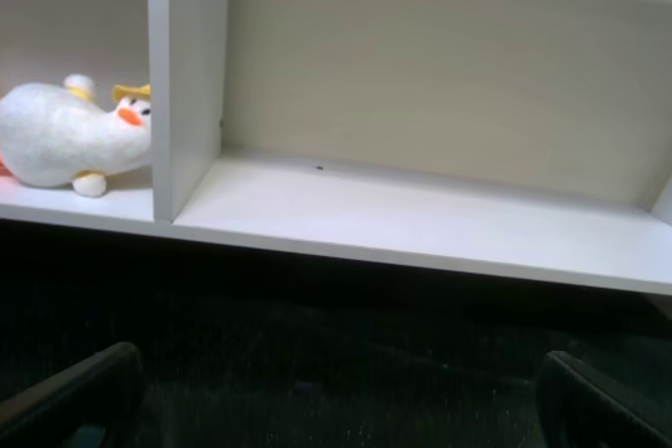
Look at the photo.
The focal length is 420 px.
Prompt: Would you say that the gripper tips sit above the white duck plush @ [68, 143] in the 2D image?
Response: No.

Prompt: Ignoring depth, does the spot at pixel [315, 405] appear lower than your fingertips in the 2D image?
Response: Yes.

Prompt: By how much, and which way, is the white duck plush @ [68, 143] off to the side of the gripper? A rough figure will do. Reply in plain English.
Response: The left-right offset of the white duck plush @ [68, 143] with respect to the end effector is 20 cm left.

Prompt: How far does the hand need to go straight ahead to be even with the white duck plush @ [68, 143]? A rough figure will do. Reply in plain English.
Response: The along-axis distance from the fingertips to the white duck plush @ [68, 143] works out to 21 cm.

